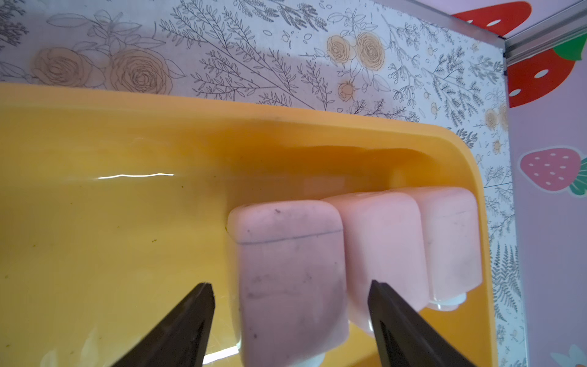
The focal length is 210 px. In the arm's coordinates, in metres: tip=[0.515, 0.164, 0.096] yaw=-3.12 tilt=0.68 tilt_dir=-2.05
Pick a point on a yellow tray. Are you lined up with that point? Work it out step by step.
Yellow tray: pixel (108, 246)
Where the gripper would land, going straight down: (291, 297)
Error right in the picture ≈ -0.097 m
Error up in the picture ≈ 0.015 m
Picture right, in the arm's axes = (cos(yaw), sin(yaw)) = (cos(-3.12), sin(-3.12)) = (-1.000, -0.022)
Picture up, in the arm's axes = (-sin(yaw), cos(yaw)) = (0.022, -1.000)
Move = error right × picture right + error up × picture up = -0.097 × (-1.000, -0.022) + 0.015 × (0.022, -1.000) = (0.097, -0.013) m
Target = tip + move = (0.515, 0.164) + (0.097, -0.013) = (0.612, 0.151) m
Length of the move = √(0.097² + (-0.013)²) = 0.098 m
Lined up (within 0.02 m)? 0.098 ≥ 0.02, so no
